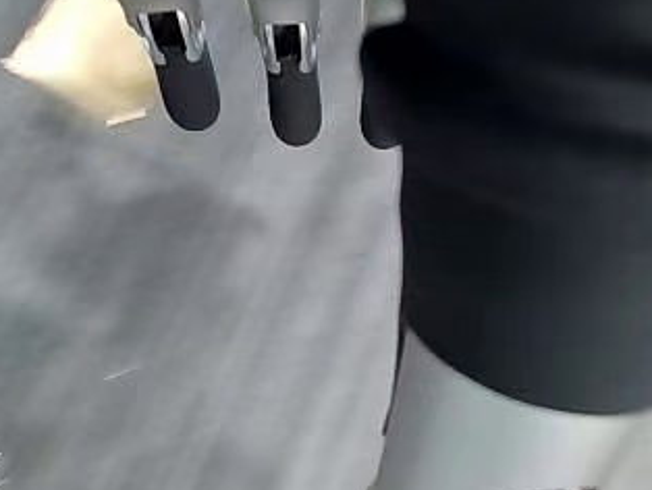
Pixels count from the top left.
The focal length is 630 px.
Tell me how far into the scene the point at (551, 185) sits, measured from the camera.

66 millimeters.

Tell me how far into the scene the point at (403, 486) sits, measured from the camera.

117 millimeters.

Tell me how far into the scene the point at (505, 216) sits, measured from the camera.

74 millimeters.

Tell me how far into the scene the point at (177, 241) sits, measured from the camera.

609 millimeters.

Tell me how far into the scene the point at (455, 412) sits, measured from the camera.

102 millimeters.

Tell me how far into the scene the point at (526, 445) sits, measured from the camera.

98 millimeters.

